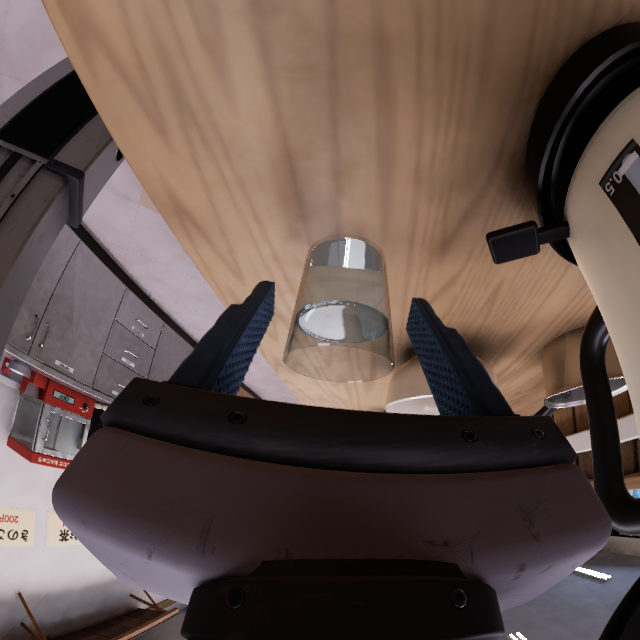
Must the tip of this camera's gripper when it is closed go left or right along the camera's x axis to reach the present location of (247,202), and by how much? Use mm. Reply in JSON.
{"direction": "left", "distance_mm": 62}

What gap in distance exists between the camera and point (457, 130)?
12.9 centimetres

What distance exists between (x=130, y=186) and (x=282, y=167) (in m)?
1.429

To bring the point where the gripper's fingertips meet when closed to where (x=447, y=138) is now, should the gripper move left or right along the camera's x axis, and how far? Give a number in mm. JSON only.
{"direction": "right", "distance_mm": 51}

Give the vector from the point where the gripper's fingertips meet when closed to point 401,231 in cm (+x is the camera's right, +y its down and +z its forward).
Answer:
(4.1, -5.1, -0.5)

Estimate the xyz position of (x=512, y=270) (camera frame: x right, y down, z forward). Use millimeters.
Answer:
(156, -40, 220)

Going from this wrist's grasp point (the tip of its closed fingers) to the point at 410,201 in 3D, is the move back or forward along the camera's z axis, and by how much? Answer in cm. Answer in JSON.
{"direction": "back", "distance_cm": 2.9}

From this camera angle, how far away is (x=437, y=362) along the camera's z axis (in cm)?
14.3

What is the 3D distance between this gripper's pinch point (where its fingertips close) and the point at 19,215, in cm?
36.1

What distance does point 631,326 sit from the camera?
8.1 centimetres

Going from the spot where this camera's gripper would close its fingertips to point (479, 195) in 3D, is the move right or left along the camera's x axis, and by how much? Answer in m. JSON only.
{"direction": "right", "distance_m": 0.082}

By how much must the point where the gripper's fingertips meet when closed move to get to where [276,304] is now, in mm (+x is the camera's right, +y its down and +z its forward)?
(-58, -6, 103)

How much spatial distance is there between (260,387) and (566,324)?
13.461 feet

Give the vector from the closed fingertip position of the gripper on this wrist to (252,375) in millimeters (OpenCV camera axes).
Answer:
(-819, 670, 3435)

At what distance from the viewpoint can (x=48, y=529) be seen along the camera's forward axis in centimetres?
130.0

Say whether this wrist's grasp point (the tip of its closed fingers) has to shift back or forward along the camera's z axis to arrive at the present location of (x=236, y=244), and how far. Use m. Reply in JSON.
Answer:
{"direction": "forward", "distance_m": 0.024}

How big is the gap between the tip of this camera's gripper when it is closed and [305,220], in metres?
0.063

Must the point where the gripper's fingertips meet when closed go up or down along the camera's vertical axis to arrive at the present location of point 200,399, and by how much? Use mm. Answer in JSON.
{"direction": "down", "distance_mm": 30}

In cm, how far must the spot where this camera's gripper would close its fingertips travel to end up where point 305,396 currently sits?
47.8

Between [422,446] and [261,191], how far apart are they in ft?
0.561
